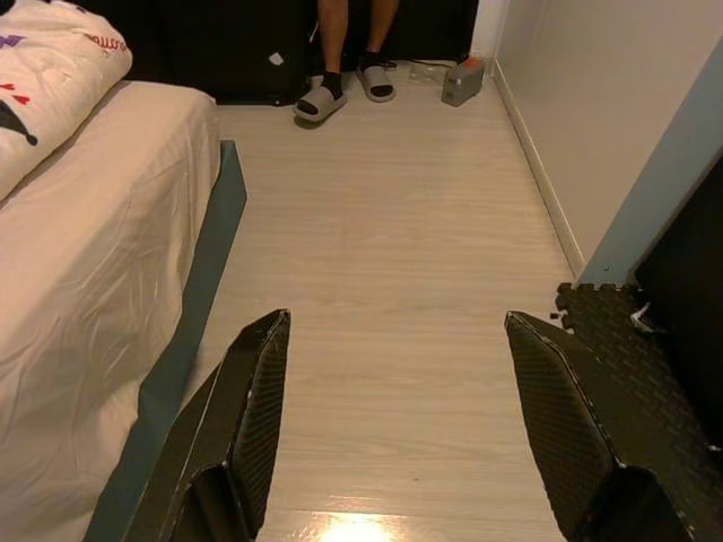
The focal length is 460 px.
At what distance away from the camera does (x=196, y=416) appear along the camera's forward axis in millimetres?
77

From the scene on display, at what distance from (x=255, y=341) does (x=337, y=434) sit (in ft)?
2.757

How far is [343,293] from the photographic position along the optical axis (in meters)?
1.108

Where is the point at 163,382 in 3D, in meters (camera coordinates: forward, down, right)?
(0.833, 0.207, -0.359)

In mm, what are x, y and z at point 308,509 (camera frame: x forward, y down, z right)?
(791, 415, -92)

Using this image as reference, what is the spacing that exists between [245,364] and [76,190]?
0.783 metres

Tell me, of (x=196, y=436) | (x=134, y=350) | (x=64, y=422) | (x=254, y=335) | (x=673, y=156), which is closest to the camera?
(x=196, y=436)

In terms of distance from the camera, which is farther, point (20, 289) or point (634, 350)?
point (634, 350)

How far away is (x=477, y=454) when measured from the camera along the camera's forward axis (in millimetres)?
858

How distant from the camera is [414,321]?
1052mm

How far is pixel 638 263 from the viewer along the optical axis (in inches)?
41.38

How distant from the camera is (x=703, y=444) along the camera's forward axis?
2.794 ft

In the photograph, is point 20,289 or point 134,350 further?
point 134,350

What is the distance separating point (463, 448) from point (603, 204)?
0.592 meters

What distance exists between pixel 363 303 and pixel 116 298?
1.810 ft

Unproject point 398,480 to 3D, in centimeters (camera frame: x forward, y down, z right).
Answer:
(82.8, 38.1, 6.4)

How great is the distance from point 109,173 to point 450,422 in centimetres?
75.6

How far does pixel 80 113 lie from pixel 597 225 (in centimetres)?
107.2

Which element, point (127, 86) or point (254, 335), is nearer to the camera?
point (254, 335)

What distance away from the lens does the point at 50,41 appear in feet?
2.856

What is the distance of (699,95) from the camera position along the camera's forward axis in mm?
750

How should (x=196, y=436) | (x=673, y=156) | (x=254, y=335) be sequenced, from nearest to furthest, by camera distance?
(x=196, y=436)
(x=254, y=335)
(x=673, y=156)

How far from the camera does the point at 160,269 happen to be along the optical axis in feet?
2.561
